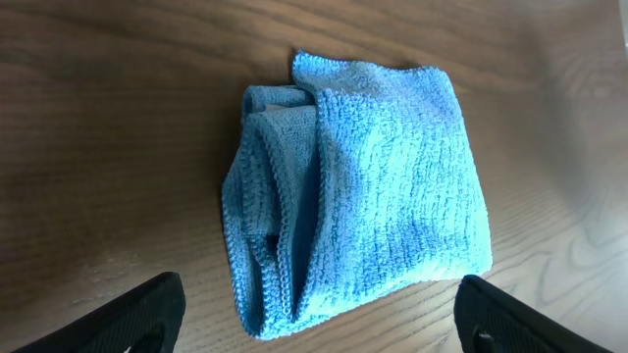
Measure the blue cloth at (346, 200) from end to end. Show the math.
Physical size ~ 12.6 cm
Edge pixels: (309, 54), (372, 300)
Size in the image = sqrt((372 - 309)**2 + (300 - 54)**2) = 254 px
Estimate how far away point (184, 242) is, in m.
0.133
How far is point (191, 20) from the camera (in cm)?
14.3
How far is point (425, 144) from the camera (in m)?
0.161
